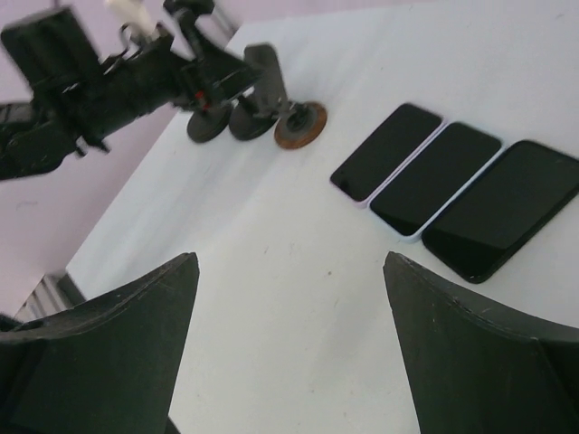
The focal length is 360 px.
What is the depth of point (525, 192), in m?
0.334
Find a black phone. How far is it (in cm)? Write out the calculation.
Position in the image: (529, 184)
Opposite edges: (447, 264), (561, 153)
Span in the image = √((561 - 447)² + (264 - 153)²) = 159 px
Actual span ≈ 15.1 cm
Distance from the camera = focal length · actual span / span in the image = 360 · 15.1 / 159 = 34.2 cm
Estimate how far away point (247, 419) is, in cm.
37.9
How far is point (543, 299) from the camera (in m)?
0.292
